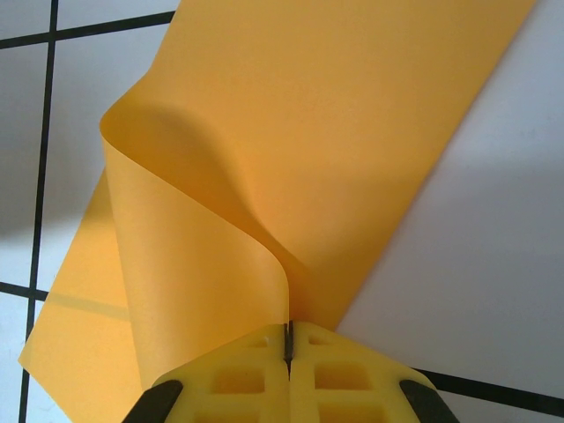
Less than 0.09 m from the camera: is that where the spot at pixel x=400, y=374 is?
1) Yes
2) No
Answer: 1)
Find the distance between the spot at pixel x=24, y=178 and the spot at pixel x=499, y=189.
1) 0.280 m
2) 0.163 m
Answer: 2)
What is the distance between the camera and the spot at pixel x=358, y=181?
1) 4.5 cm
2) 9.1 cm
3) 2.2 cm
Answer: 2)
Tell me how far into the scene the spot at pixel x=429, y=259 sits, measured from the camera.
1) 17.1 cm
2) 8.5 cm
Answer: 2)
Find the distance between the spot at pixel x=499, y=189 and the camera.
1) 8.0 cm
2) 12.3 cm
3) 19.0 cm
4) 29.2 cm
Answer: 1)
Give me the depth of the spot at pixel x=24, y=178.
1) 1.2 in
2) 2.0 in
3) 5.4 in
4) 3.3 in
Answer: 3)
